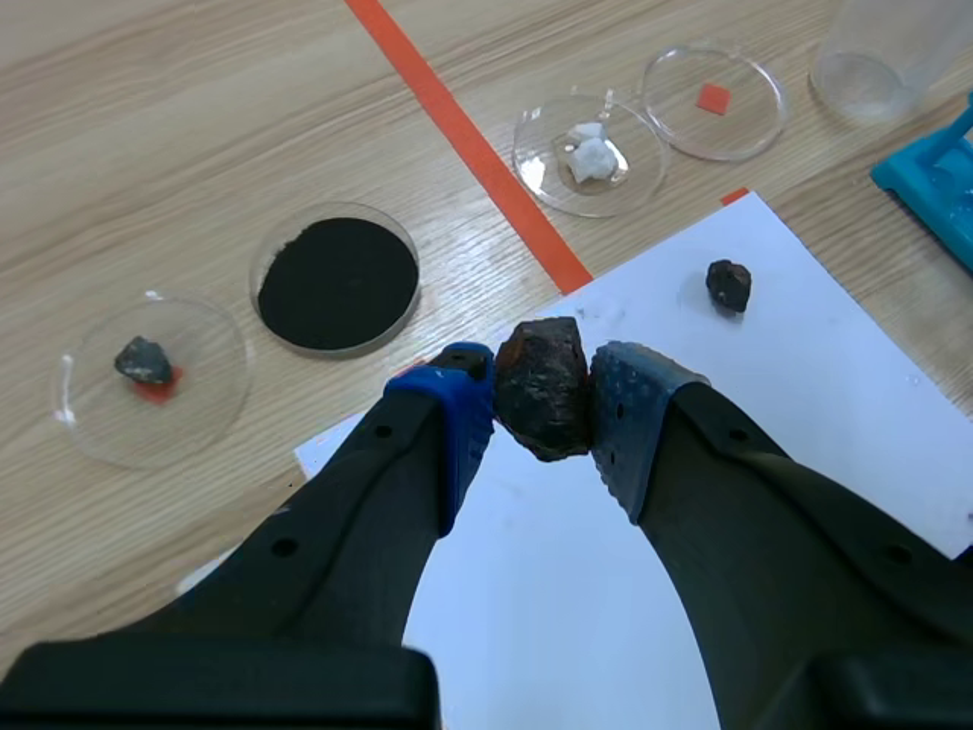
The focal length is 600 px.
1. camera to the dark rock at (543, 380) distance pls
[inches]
5.5
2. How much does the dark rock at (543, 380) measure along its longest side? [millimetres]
34
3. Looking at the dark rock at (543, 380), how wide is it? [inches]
0.9
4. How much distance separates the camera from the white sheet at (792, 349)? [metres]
0.317
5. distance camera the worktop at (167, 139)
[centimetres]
35.2
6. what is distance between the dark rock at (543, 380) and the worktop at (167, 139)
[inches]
12.9
